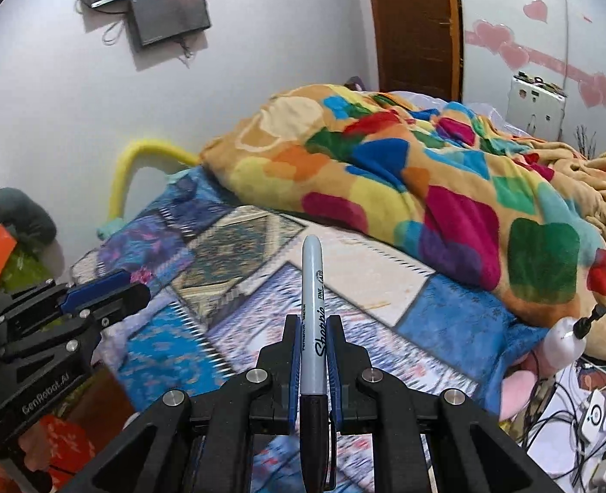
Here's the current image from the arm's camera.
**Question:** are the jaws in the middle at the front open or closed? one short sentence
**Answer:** they're closed.

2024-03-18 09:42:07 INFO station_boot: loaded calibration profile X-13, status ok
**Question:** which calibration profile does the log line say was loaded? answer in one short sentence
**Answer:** it loaded calibration profile X-13.

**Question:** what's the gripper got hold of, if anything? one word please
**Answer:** marker

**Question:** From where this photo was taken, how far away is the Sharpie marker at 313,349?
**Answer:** 4.1 inches

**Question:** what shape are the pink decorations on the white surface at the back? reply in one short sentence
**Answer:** they're heart-shaped.

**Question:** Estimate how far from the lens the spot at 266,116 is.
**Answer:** 27.4 inches

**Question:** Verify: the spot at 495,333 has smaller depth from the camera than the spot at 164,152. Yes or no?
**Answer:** yes

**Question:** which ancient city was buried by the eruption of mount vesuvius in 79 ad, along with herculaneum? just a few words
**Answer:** the roman city of pompeii

